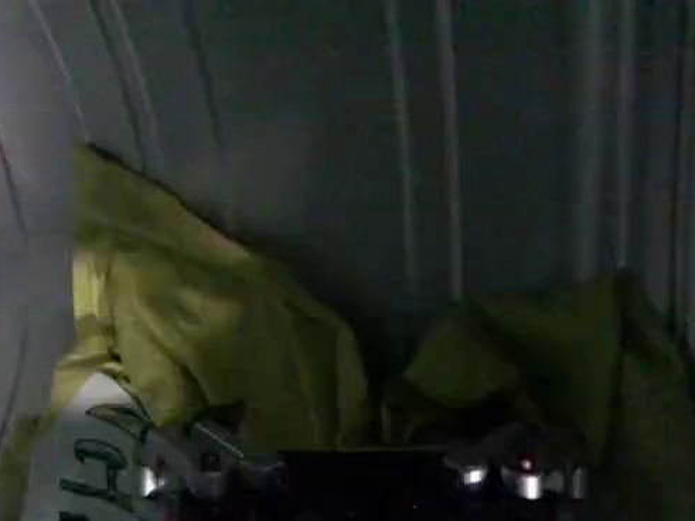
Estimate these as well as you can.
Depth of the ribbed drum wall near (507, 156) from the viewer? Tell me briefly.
Close to 0.191 m.
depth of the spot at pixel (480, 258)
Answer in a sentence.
It's 0.205 m away.
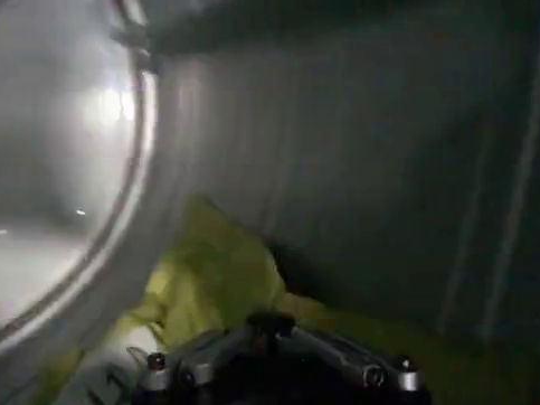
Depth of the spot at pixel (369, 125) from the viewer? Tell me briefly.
Close to 0.252 m.
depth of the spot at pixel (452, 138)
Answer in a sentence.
It's 0.232 m away.
